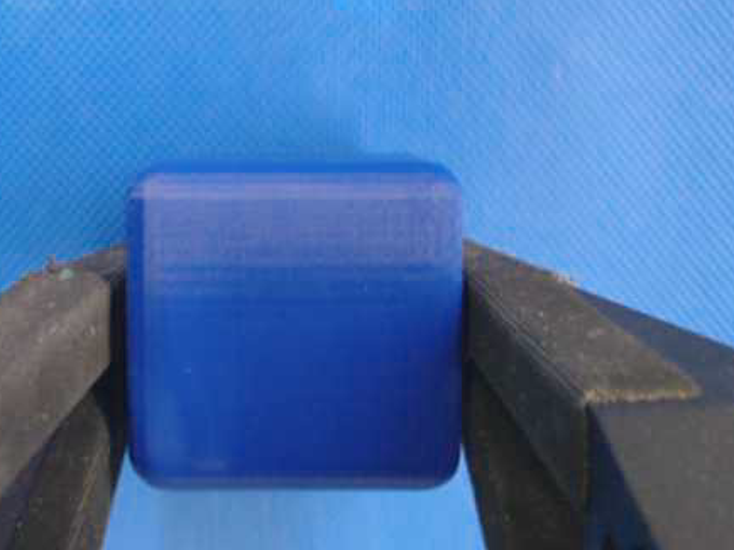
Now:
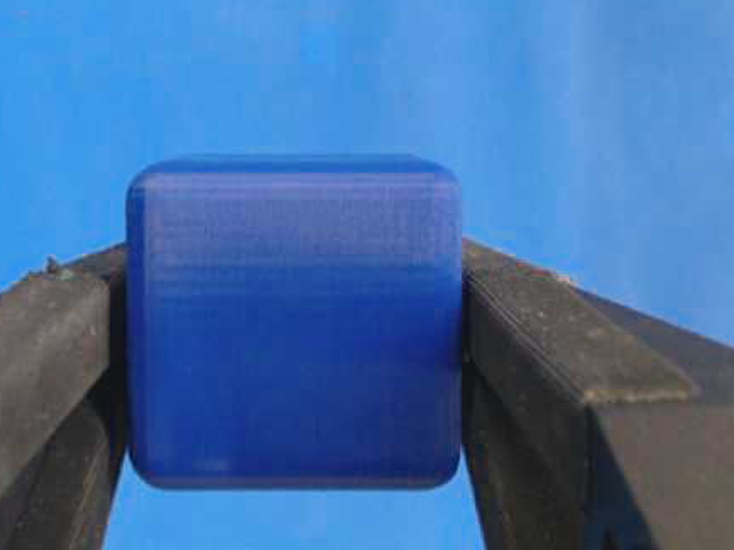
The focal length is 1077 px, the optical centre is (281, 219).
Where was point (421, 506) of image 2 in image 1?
out of view
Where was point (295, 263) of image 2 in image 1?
moved
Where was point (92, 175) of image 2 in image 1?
out of view
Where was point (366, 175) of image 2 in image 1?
moved
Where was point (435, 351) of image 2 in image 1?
moved
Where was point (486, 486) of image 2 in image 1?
on the gripper
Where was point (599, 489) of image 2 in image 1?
on the gripper
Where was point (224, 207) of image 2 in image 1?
moved
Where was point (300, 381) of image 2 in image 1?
moved
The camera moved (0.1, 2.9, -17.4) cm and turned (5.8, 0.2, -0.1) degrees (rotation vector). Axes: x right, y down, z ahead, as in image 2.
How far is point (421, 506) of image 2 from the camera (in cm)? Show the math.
Match in image 1: out of view, so can't triangulate
Depth by eye: about 35.9 cm
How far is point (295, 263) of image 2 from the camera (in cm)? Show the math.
Match in image 1: it moved, so can't triangulate
Depth by eye: about 13.5 cm
